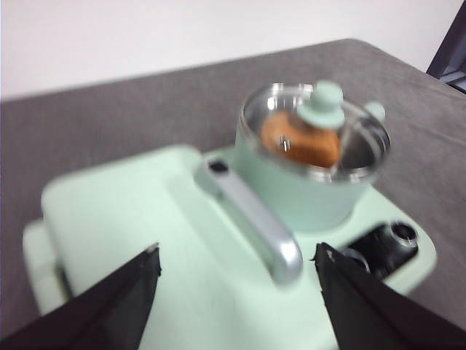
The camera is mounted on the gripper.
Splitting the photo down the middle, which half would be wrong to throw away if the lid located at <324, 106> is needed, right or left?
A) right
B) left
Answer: A)
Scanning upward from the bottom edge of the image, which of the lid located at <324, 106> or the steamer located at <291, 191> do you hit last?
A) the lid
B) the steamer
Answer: A)
